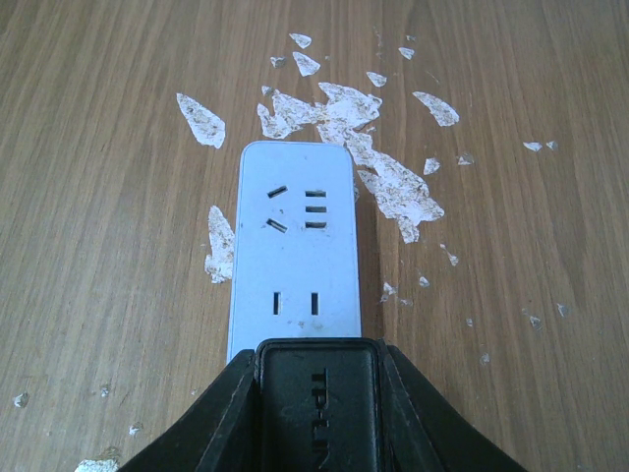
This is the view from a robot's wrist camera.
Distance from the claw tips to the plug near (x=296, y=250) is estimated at 0.05 metres.
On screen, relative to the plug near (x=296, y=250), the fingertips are lower.
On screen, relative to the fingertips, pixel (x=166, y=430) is lower.
